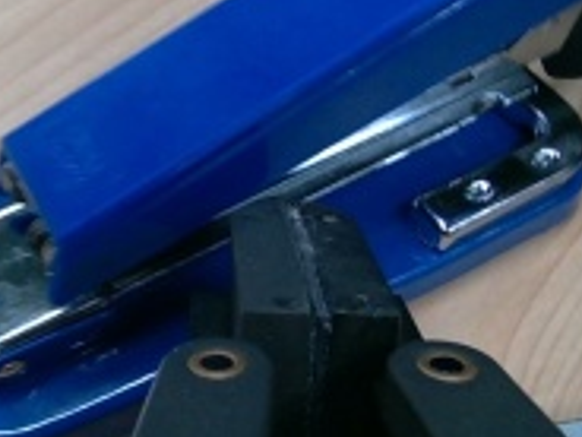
Which is the more faraway one, point (33, 267) or point (532, 182)? point (532, 182)
Which is the more faraway one, point (447, 207) or point (42, 115)? point (447, 207)
Which is the more faraway one, point (74, 292) or point (336, 346)? point (74, 292)
I'm wondering how far point (447, 207) is from point (33, 267). I need it in centimeters. Digits only. 7.3
